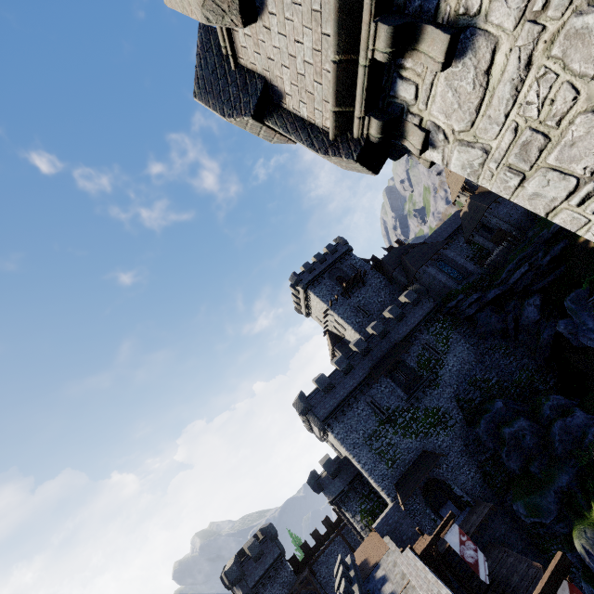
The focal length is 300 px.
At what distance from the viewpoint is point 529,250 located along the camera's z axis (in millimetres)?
32375

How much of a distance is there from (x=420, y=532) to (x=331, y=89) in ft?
82.8

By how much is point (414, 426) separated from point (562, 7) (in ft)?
109

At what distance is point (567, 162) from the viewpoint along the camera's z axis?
2.88m

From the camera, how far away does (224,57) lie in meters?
5.33

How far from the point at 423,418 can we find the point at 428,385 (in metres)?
3.34

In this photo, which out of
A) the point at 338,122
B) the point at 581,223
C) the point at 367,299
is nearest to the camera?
the point at 581,223

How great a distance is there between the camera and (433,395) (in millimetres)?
31234

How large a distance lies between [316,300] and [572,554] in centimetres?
3416

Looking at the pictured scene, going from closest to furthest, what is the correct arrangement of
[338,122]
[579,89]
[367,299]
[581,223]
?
1. [579,89]
2. [581,223]
3. [338,122]
4. [367,299]

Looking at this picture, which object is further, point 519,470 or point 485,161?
point 519,470

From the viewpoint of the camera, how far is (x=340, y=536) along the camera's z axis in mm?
37906

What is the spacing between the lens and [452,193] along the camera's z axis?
1912 inches

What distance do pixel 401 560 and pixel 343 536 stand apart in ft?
84.6

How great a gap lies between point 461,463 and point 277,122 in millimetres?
33703

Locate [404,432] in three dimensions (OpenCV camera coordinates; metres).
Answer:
(10.76, 13.56, 29.81)

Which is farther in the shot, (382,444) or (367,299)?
(367,299)

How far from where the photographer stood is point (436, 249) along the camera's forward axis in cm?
3969

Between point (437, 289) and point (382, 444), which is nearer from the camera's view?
point (382, 444)

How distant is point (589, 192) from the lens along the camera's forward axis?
2898 mm

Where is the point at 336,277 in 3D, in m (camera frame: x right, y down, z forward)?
(6.11, -2.95, 46.03)

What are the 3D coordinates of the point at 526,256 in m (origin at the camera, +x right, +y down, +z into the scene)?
(25.19, -4.43, 32.56)

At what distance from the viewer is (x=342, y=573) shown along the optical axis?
20719mm
